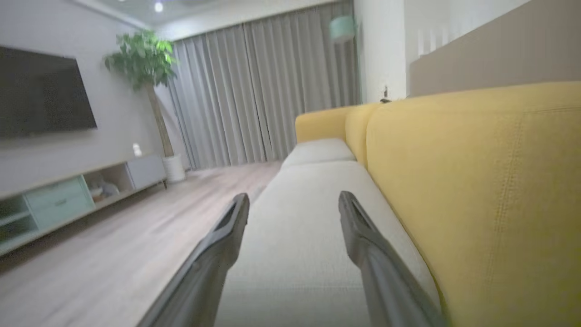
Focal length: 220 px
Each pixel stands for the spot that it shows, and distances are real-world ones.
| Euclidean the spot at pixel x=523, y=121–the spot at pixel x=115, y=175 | 299 cm. |
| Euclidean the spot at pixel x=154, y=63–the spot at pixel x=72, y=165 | 148 cm. |
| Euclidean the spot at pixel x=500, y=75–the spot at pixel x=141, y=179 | 293 cm. |
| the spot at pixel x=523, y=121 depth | 30 cm. |
